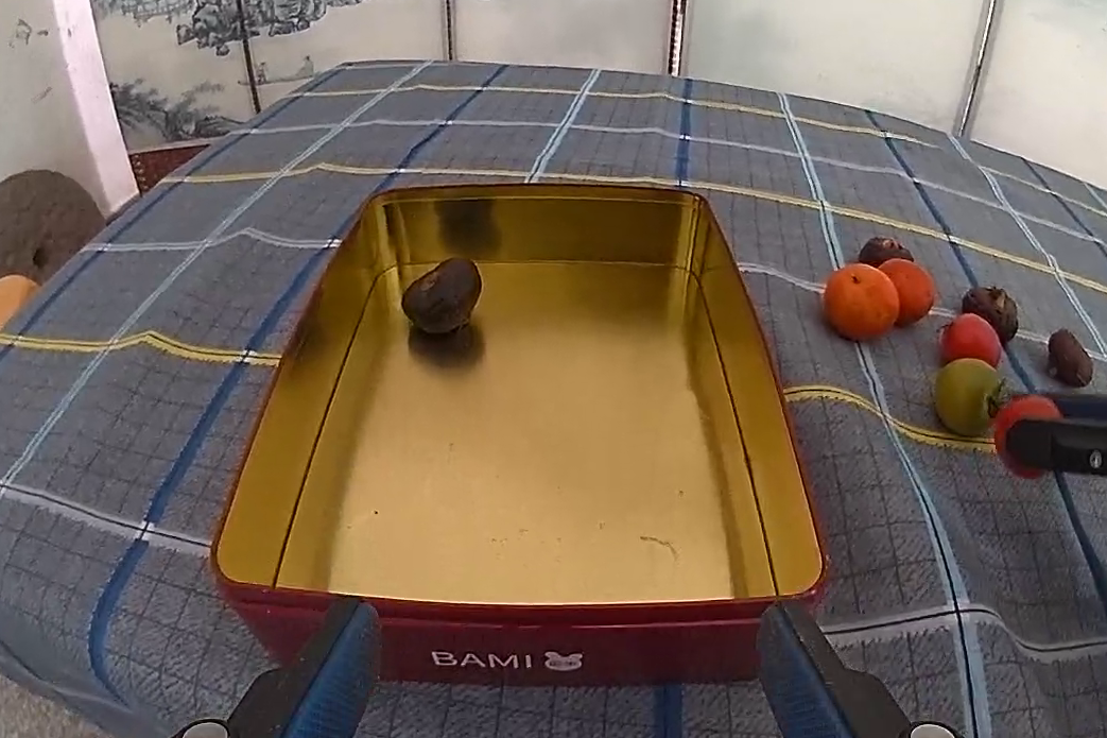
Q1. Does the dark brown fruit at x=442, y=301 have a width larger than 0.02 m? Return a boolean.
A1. True

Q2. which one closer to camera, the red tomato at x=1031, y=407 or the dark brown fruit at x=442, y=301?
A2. Pretty sure it's the red tomato.

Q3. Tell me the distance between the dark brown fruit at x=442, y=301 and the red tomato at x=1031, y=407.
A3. Close to 10.1 in.

